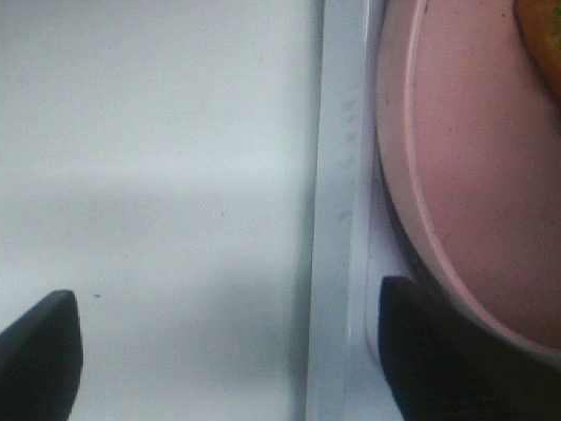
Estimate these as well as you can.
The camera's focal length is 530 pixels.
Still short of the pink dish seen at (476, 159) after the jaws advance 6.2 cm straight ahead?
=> yes
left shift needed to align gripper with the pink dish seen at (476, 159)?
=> no
